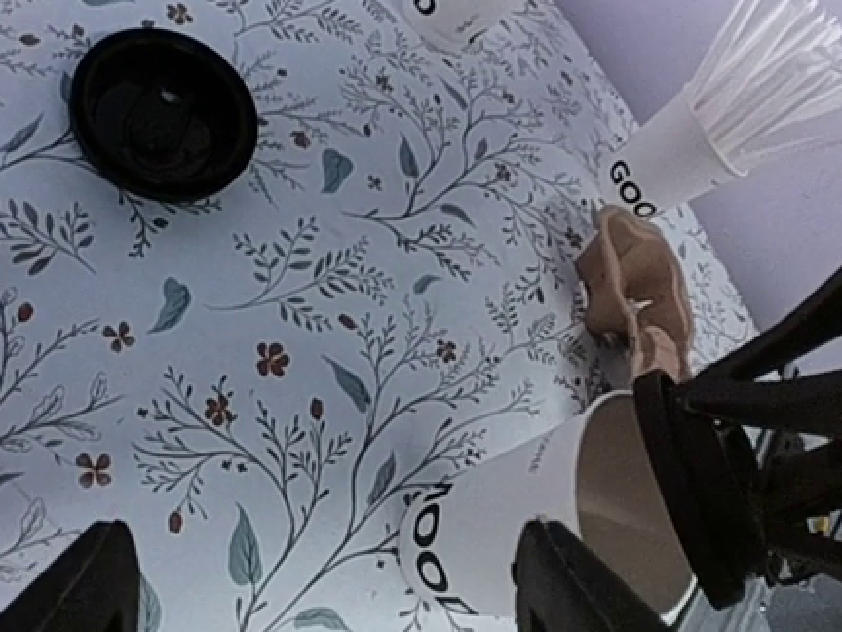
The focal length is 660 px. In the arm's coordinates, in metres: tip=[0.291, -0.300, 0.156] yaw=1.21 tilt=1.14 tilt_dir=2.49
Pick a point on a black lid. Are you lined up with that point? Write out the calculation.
Black lid: at (164, 114)
Spot straight below the gripper: (96, 579)
Error right in the image: about -0.005 m (measured parallel to the ground, though from here the point appears right of the landing spot)
Error up in the image: about 0.206 m
Image right, in the arm's axes = (cos(yaw), sin(yaw)) = (cos(1.21), sin(1.21)) = (0.353, 0.936)
Image up, in the arm's axes = (-sin(yaw), cos(yaw)) = (-0.936, 0.353)
Move = error right * image right + error up * image up = -0.005 * (0.353, 0.936) + 0.206 * (-0.936, 0.353) = (-0.195, 0.068) m
Target = tip + move = (0.291, -0.300) + (-0.195, 0.068) = (0.096, -0.232) m
Length of the move = sqrt((-0.195)^2 + 0.068^2) = 0.207 m
Lined up (within 0.02 m)? 0.207 >= 0.02, so no
